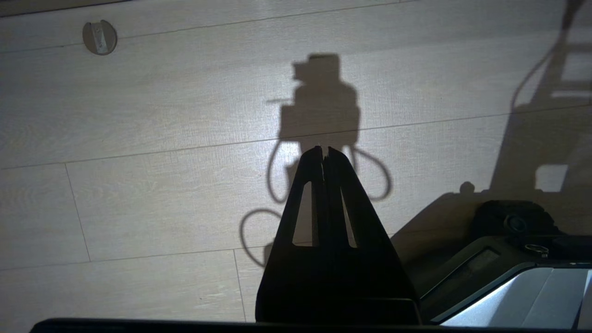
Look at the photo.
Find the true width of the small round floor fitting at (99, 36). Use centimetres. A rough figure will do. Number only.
6

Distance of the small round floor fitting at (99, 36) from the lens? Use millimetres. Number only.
503

